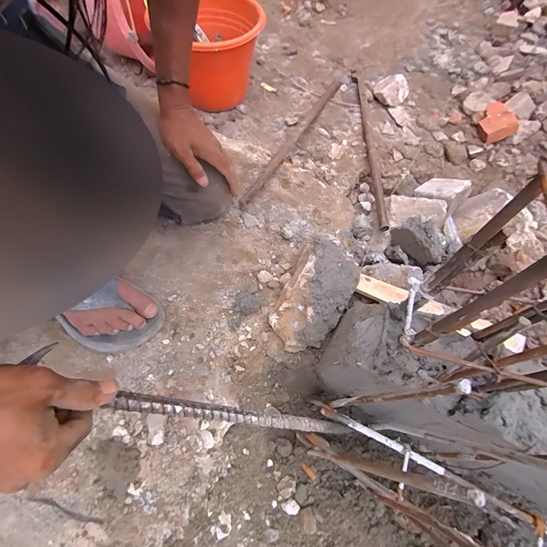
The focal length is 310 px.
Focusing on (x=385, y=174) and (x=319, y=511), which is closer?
(x=319, y=511)

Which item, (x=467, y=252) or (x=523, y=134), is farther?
(x=523, y=134)

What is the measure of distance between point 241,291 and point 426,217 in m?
0.500

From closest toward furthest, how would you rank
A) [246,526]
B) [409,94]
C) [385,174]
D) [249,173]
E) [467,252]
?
[467,252]
[246,526]
[249,173]
[385,174]
[409,94]

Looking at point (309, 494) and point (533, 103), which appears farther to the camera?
point (533, 103)

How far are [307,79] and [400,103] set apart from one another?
0.295 m

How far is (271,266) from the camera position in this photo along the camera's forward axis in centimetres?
63.3

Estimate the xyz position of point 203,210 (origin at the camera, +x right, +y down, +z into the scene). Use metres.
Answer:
(-0.129, -0.116, 0.569)

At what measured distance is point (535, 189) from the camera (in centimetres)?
21.1

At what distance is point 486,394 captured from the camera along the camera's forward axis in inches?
14.09

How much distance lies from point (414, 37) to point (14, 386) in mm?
1482

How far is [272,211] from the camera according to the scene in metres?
0.688

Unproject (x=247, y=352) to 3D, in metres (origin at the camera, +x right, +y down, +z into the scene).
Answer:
(-0.048, 0.145, 0.573)

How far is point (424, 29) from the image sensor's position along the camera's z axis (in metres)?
1.141

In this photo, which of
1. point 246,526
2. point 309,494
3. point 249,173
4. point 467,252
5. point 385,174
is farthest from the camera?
point 385,174

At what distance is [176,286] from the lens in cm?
59.0

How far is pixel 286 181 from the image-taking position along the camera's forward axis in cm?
73.5

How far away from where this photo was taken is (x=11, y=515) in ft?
1.389

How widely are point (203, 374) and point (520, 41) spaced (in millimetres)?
1540

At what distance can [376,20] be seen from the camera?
1.168 meters

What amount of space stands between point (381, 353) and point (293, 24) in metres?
1.236

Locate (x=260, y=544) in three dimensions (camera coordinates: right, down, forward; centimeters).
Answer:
(-2.1, 42.2, 48.6)

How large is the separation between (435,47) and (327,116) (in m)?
0.579
